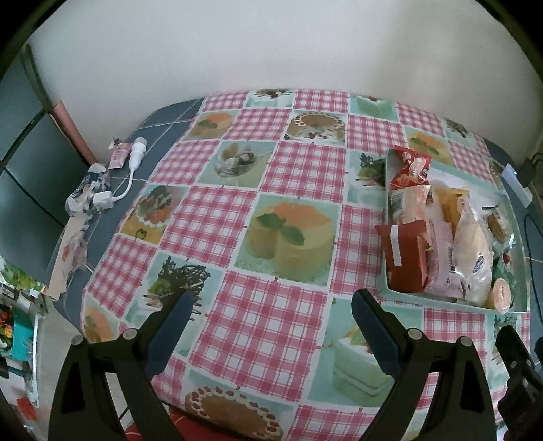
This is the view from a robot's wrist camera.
Which of these two is further from the camera: the spot at <300, 289>, the spot at <203, 262>?
Answer: the spot at <203, 262>
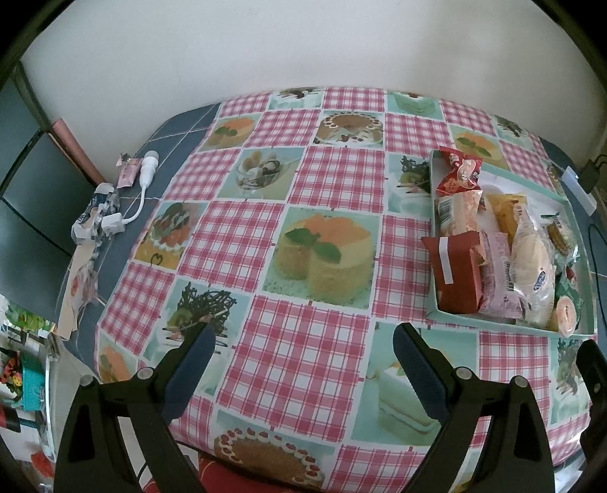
Which of these two is further from the camera: the spot at <388, 220>, the spot at <265, 140>?
Answer: the spot at <265, 140>
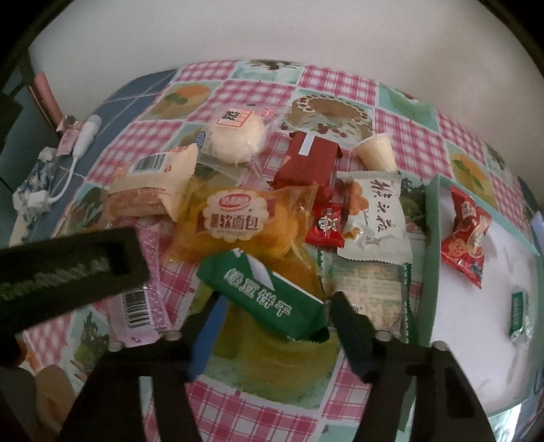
Which of these two is further from the camera: the spot at <204, 339>, the spot at <372, 79>?
Answer: the spot at <372, 79>
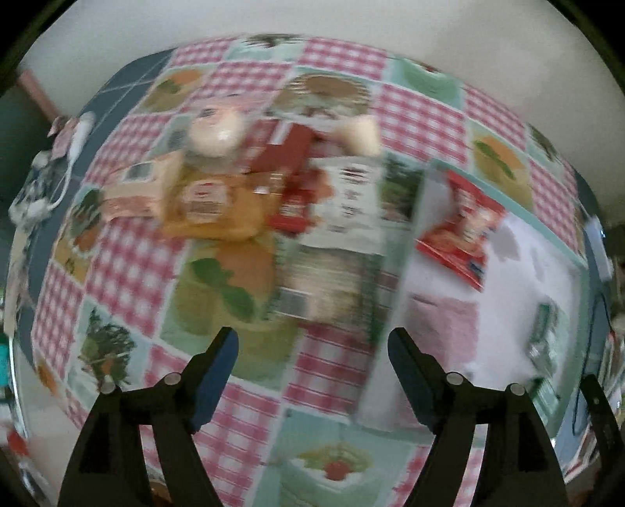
Which of these two is further from the camera: the spot at <379, 326>, the spot at <196, 384>?
Answer: the spot at <379, 326>
